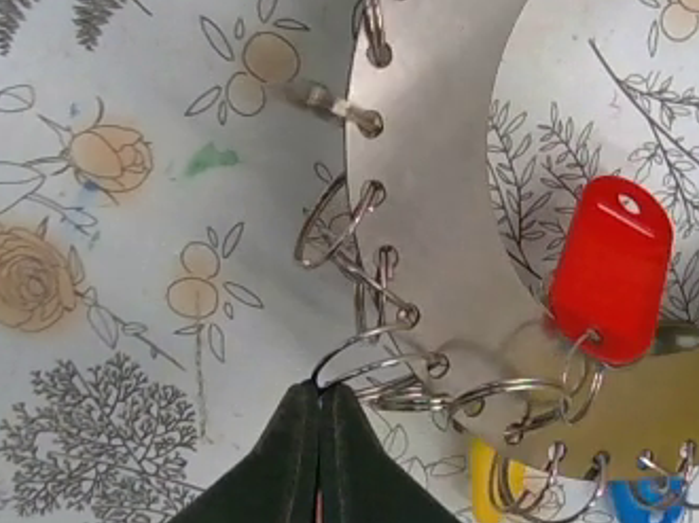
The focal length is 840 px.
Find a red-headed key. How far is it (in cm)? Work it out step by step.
Pixel: (613, 269)
Opposite edges: (559, 256), (664, 282)
Size in pixels = √((664 − 559)² + (282 − 256)²) = 108 px
Physical size ≈ 2.1 cm
Distance = focal length × physical size ÷ size in pixels = 840 × 2.1 ÷ 108 = 16.3 cm
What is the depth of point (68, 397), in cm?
21.7
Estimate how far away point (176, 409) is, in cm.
21.8
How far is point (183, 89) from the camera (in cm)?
18.9
